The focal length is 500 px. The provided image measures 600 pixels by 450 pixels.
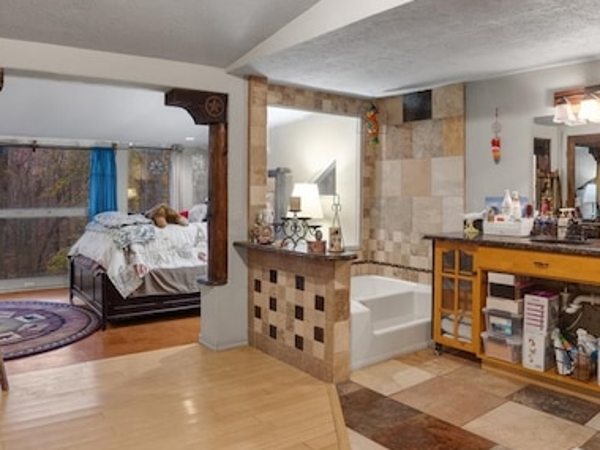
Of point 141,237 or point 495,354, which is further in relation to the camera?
point 141,237

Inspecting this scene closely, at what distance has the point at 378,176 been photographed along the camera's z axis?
4967 millimetres

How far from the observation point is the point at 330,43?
9.84 feet

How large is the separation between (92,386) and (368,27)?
2.73 metres

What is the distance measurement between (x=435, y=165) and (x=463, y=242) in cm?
114

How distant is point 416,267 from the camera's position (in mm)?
4610

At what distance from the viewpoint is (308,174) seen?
247 inches

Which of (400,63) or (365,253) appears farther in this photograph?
(365,253)

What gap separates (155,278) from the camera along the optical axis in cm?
482

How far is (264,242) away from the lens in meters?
3.80

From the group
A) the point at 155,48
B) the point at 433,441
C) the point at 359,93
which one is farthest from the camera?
the point at 359,93

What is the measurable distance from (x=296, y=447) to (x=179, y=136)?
5.30 meters

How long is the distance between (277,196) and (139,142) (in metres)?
2.31

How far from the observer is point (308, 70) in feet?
12.0

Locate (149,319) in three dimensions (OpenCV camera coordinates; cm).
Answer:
(-147, 91, 490)

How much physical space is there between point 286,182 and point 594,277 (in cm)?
430

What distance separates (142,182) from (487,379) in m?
5.87

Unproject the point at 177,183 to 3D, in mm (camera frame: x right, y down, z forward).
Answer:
(-1915, -652, 7751)

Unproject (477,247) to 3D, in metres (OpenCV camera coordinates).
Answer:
(1.17, 0.14, 3.38)

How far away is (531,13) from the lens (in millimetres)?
2513

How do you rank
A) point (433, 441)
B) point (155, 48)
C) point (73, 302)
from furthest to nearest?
point (73, 302), point (155, 48), point (433, 441)

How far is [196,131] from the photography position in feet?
22.0
